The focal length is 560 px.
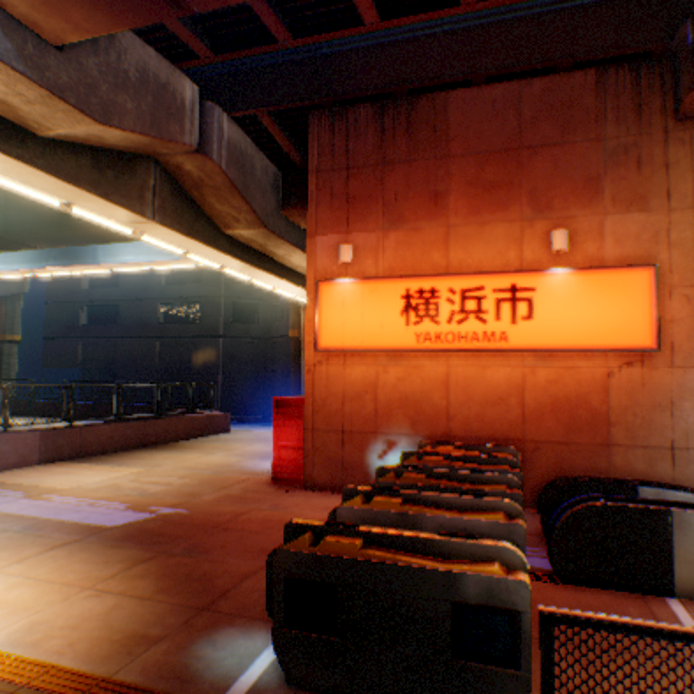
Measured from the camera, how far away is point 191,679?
455 centimetres

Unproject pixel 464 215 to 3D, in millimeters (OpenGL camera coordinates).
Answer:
(2462, 2820, -12239)

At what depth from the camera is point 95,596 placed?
6121mm

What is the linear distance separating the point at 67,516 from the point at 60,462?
6.75 m

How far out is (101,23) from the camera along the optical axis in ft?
26.3

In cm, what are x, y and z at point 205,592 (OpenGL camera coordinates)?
(-164, -280, -638)

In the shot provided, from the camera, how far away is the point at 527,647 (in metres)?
4.11

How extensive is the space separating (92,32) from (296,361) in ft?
66.6

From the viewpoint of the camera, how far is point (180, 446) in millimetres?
19745

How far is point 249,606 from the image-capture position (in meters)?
6.05

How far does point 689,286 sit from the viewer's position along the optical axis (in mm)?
11040

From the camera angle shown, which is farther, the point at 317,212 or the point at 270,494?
the point at 317,212

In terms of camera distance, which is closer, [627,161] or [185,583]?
[185,583]

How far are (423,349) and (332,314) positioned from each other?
7.20 ft

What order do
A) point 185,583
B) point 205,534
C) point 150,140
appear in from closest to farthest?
point 185,583 → point 205,534 → point 150,140

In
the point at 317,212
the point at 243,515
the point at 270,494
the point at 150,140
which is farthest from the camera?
the point at 317,212

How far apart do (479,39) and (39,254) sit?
75.7 ft

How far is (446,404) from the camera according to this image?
477 inches

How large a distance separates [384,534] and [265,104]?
12.1 metres

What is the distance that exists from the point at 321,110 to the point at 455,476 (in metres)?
10.4

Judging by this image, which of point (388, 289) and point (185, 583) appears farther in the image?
point (388, 289)

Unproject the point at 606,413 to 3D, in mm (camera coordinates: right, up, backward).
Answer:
(4944, -1257, -11283)

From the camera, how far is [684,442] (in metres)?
10.9
